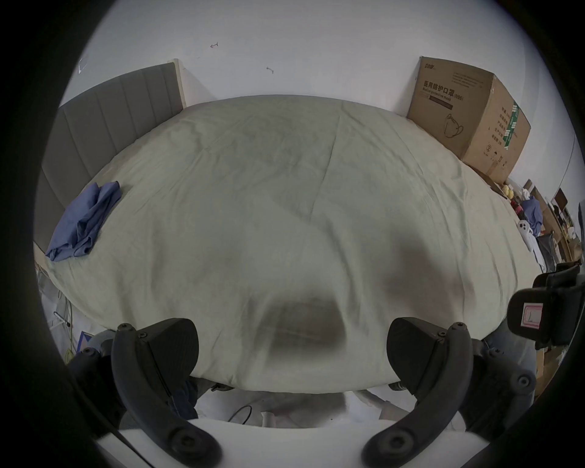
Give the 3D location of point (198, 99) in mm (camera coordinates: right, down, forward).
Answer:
(-617, -884, 788)

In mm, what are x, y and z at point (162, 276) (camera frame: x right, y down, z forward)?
(-143, 46, 151)

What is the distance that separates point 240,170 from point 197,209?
10.1 centimetres

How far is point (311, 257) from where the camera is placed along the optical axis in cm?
17.7

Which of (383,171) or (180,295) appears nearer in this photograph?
(180,295)

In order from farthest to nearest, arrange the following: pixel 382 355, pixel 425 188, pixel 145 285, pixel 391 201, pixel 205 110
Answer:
pixel 205 110, pixel 425 188, pixel 391 201, pixel 145 285, pixel 382 355

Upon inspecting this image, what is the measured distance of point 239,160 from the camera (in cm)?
28.6

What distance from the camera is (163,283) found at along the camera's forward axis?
147mm

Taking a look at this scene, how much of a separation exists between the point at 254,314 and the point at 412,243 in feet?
0.673

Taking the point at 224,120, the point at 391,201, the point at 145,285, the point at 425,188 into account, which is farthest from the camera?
the point at 224,120

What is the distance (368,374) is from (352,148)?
1.274 feet

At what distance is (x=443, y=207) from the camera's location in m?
0.245

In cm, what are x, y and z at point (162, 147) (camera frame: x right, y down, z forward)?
(-36.7, -24.4, 35.3)

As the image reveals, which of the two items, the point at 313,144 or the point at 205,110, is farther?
the point at 205,110

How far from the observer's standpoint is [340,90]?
78.2cm

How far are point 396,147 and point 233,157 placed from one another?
1.360 ft

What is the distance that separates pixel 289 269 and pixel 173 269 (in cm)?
12.9

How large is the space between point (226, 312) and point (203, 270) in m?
0.052

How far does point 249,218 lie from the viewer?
20.6 centimetres

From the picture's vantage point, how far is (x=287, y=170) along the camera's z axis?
0.268m

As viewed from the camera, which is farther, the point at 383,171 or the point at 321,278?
the point at 383,171

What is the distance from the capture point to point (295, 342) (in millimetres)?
127

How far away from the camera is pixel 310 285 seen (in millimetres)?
160
